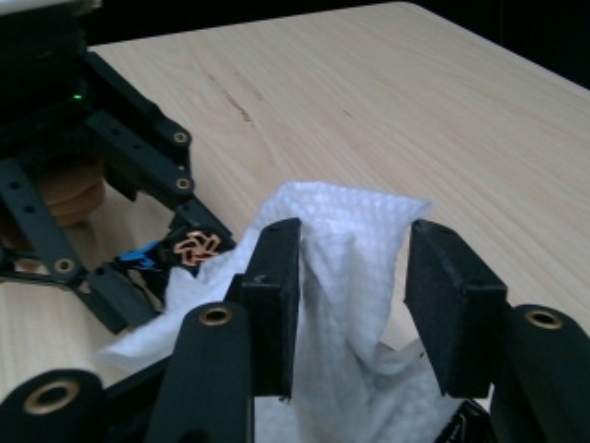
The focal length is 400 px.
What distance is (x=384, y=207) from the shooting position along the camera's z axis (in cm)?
9.3

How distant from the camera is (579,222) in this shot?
257 millimetres

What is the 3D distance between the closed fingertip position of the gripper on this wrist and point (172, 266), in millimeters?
78

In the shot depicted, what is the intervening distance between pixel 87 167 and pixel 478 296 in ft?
0.588

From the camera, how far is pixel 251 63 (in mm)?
404

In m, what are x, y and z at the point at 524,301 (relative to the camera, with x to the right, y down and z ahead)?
(0.126, 0.044, 0.213)

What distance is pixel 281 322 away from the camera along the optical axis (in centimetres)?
7.0

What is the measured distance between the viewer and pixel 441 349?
0.077 m

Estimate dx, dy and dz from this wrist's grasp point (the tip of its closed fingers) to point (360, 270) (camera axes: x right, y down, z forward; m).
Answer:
(0.001, 0.005, -0.021)

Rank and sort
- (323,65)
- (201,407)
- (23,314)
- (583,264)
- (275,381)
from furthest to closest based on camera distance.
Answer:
(323,65), (583,264), (23,314), (275,381), (201,407)

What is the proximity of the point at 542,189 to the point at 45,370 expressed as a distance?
12.55 inches

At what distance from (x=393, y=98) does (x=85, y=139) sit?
0.900 ft

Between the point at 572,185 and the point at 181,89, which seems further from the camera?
the point at 181,89

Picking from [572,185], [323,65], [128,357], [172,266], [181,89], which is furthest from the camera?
[323,65]

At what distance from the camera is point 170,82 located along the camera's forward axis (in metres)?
0.373

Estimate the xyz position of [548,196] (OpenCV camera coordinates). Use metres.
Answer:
(0.179, -0.018, 0.273)

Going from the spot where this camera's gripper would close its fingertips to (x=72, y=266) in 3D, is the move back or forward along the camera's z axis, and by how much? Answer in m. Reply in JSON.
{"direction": "forward", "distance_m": 0.030}

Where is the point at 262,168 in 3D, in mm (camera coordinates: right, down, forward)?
(-23, -38, 289)

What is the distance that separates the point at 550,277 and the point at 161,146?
0.222 meters

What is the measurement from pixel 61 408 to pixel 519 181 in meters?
0.307

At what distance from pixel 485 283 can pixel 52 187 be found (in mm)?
180

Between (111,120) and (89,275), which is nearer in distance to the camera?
(89,275)

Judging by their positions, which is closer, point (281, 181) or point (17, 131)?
point (17, 131)

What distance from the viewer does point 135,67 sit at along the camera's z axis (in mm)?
391

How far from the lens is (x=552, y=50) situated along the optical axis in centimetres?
126.5

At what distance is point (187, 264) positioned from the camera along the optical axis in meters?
0.157

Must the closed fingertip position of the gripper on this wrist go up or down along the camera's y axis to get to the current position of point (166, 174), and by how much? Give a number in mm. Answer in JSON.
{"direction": "up", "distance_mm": 26}
